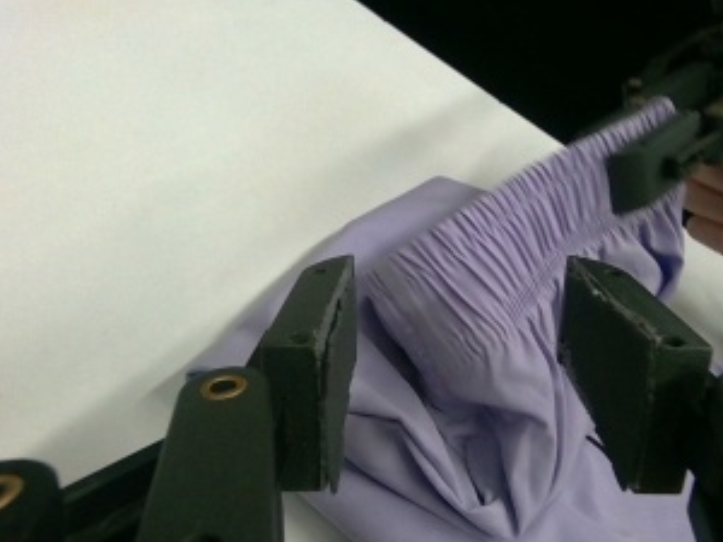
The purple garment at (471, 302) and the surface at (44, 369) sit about 121 mm from each other.
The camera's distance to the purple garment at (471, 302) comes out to 158 mm.
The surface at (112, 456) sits 143 mm from the camera.
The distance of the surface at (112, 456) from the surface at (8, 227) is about 86 mm.
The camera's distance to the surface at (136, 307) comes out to 175 mm.
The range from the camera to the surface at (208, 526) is 49 mm.
